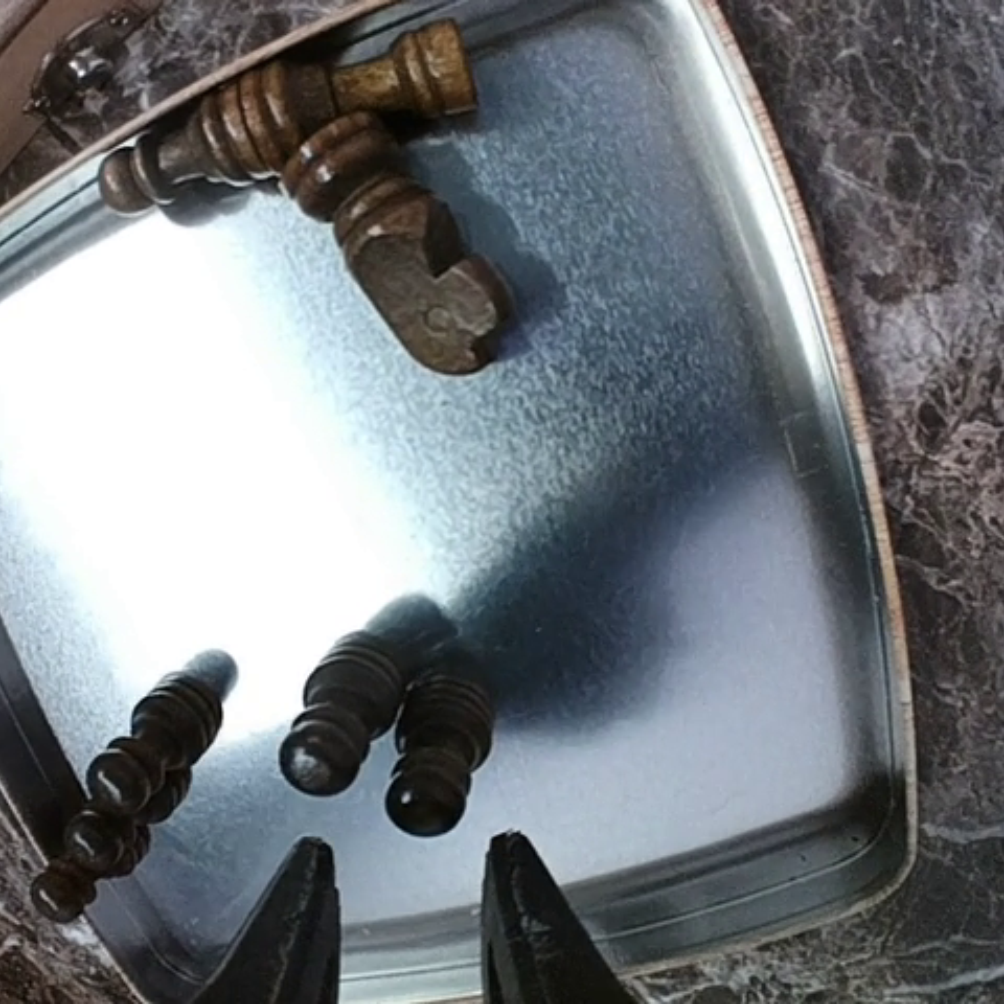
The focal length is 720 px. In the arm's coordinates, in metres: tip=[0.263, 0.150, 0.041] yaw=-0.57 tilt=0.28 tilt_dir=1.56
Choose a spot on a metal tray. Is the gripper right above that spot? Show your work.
Metal tray: at (149, 444)
Where the gripper would land: (435, 761)
Offset right in the image: about -0.049 m
Offset up in the image: about 0.056 m
Image right, in the arm's axes = (cos(yaw), sin(yaw)) = (cos(-0.57), sin(-0.57)) = (0.842, -0.540)
Image up, in the arm's axes = (-sin(yaw), cos(yaw)) = (0.540, 0.842)
Move = offset right * image right + offset up * image up = -0.049 * (0.842, -0.540) + 0.056 * (0.540, 0.842) = (-0.011, 0.074) m
Target = tip + move = (0.263, 0.150) + (-0.011, 0.074) = (0.252, 0.224) m
Length of the move = sqrt((-0.011)^2 + 0.074^2) = 0.075 m
Lined up (within 0.02 m)? 0.075 >= 0.02, so no
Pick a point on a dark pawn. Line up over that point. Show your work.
Dark pawn: at (448, 720)
Where the gripper would land: (435, 761)
Offset right in the image: about 0.003 m
Offset up in the image: about 0.015 m
Image right, in the arm's axes = (cos(yaw), sin(yaw)) = (cos(-0.57), sin(-0.57)) = (0.842, -0.540)
Image up, in the arm's axes = (-sin(yaw), cos(yaw)) = (0.540, 0.842)
Move = offset right * image right + offset up * image up = 0.003 * (0.842, -0.540) + 0.015 * (0.540, 0.842) = (0.011, 0.011) m
Target = tip + move = (0.263, 0.150) + (0.011, 0.011) = (0.274, 0.161) m
Length of the move = sqrt(0.011^2 + 0.011^2) = 0.016 m
Lined up to begin with (within 0.02 m)? 0.016 < 0.02, so yes
